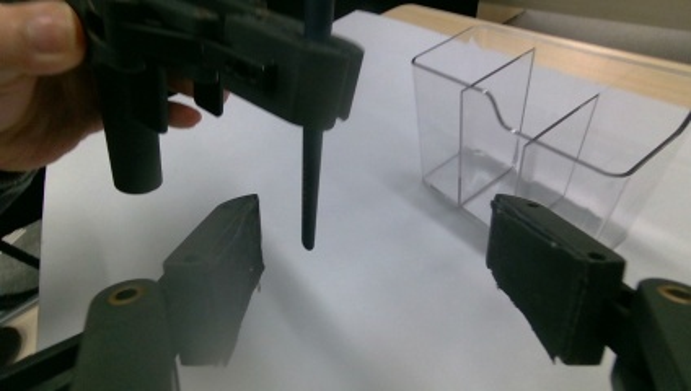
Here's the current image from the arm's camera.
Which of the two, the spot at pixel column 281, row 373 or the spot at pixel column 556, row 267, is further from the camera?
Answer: Of the spot at pixel column 281, row 373 and the spot at pixel column 556, row 267, the more distant from the viewpoint is the spot at pixel column 281, row 373.
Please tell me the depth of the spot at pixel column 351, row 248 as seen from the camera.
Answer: The spot at pixel column 351, row 248 lies at roughly 25.0 centimetres from the camera.
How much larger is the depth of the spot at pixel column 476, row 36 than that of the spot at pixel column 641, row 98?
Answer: Relative to the camera, the spot at pixel column 476, row 36 is deeper than the spot at pixel column 641, row 98 by 5.3 centimetres.
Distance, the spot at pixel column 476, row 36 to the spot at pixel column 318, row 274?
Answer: Measured point to point, the spot at pixel column 476, row 36 and the spot at pixel column 318, row 274 are 18.7 centimetres apart.
